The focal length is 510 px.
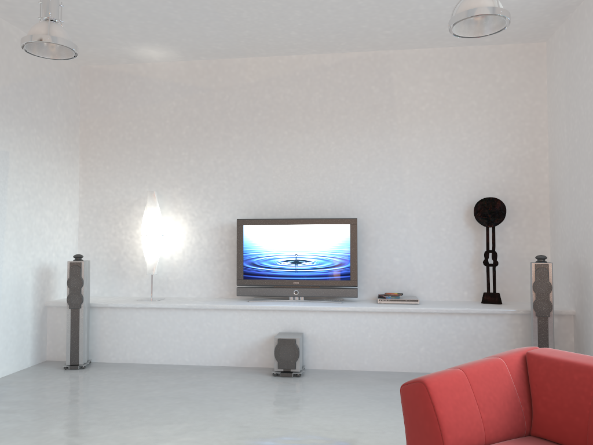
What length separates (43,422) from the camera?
3745 mm

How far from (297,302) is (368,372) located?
1.04 m

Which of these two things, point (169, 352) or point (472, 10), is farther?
point (169, 352)

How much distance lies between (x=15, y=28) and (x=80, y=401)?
3755mm

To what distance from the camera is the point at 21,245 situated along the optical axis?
17.4 feet

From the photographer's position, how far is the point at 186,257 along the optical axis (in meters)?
6.14

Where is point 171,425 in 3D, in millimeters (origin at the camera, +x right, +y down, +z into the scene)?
(-895, 1455, 3682)

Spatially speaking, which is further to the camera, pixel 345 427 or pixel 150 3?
pixel 150 3

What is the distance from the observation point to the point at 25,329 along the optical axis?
5340 mm

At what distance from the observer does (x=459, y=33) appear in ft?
11.4

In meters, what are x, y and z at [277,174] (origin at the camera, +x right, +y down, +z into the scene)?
(-0.22, -0.56, 6.02)

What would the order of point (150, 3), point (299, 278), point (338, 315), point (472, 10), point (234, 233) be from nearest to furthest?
point (472, 10)
point (150, 3)
point (338, 315)
point (299, 278)
point (234, 233)

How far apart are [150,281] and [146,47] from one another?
2.72m

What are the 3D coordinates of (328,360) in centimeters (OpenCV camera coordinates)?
(32, 142, 527)

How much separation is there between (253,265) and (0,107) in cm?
299

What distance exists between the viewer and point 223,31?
17.6 ft

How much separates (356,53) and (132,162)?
2.98 m

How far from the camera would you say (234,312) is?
542 centimetres

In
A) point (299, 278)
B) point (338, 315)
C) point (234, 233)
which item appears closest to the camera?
point (338, 315)

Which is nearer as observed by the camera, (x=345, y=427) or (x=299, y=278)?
(x=345, y=427)

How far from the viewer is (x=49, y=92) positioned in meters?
5.78

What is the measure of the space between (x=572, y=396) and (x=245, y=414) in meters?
2.34

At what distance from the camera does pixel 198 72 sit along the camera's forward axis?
620 centimetres
